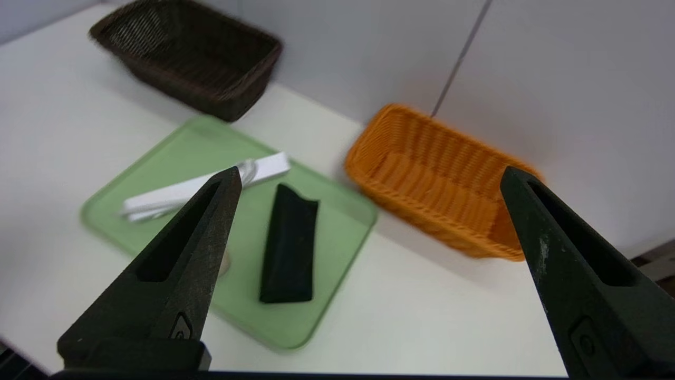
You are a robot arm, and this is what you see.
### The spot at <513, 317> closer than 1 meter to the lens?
yes

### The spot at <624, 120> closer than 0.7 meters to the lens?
yes

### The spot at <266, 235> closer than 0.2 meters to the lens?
no

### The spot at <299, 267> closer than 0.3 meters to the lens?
no

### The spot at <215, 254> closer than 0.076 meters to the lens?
no

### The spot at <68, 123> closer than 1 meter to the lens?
yes

